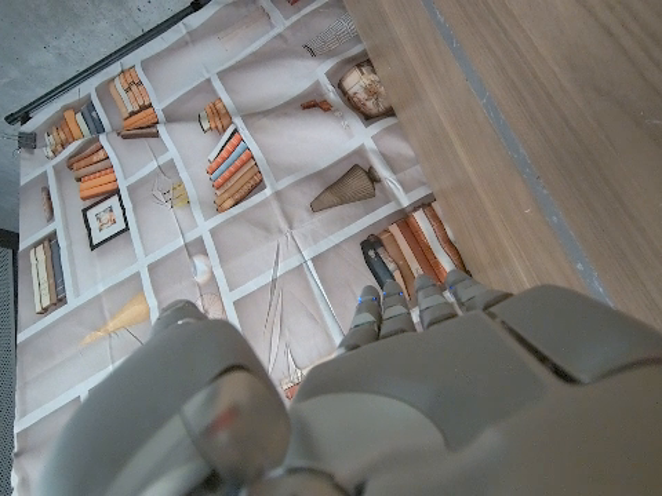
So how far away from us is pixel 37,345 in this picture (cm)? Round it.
63 cm.
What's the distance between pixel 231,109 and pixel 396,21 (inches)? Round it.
17 in.
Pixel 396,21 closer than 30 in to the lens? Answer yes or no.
Yes.
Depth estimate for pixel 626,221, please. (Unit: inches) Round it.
7 in.
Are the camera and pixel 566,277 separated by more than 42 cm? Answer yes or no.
No.
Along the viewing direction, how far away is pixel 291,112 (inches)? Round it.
26 in.
